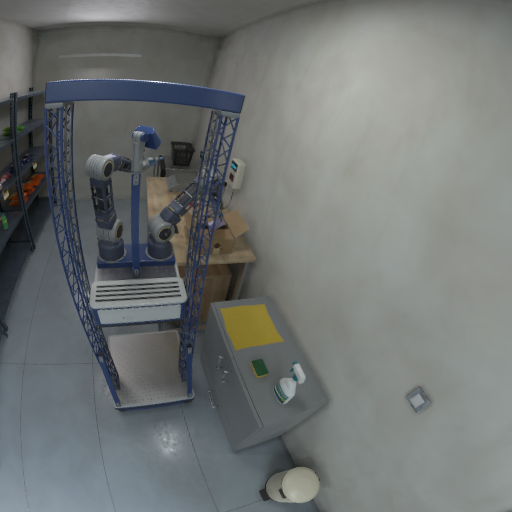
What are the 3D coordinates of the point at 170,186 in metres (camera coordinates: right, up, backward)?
(-0.856, 0.696, -2.371)

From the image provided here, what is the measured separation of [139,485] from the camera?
41.10 inches

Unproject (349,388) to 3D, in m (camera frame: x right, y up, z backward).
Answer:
(0.450, -0.638, -1.048)

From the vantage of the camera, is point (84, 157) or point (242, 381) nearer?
point (242, 381)

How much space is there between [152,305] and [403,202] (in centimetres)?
109.3

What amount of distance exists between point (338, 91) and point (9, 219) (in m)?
3.177

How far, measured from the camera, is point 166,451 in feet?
4.302

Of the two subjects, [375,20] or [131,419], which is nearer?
[375,20]

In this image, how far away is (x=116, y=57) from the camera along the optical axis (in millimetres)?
2316

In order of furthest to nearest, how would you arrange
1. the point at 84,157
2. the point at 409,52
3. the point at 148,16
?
the point at 84,157 > the point at 148,16 > the point at 409,52

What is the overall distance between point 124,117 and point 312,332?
3661 millimetres

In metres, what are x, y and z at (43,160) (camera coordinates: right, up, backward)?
(-3.248, 1.460, -2.709)

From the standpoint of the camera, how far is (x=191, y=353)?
4.478ft

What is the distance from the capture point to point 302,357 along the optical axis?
1.362 m

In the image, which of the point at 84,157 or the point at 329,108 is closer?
the point at 329,108

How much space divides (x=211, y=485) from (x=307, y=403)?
0.975 m

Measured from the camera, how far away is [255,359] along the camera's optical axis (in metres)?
1.281

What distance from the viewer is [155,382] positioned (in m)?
1.563

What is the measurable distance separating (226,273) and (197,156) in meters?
2.228

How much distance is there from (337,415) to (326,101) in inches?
64.51

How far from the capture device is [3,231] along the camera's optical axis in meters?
1.630

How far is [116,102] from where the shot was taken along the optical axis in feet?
9.010

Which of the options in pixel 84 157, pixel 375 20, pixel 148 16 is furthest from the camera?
pixel 84 157
